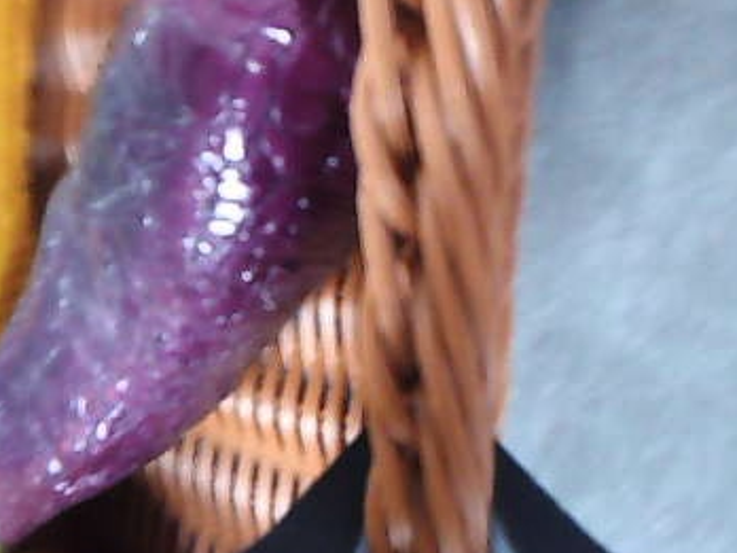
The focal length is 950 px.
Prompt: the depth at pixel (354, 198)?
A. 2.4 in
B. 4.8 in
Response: B

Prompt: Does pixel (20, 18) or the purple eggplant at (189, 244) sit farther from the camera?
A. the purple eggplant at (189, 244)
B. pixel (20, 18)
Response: B

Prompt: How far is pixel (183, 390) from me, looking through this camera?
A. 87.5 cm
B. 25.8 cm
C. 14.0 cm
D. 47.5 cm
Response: C

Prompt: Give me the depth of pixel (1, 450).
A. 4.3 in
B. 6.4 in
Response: B

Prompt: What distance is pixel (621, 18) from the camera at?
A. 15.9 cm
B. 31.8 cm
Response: A

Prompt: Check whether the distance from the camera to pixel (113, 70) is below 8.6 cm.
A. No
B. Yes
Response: A

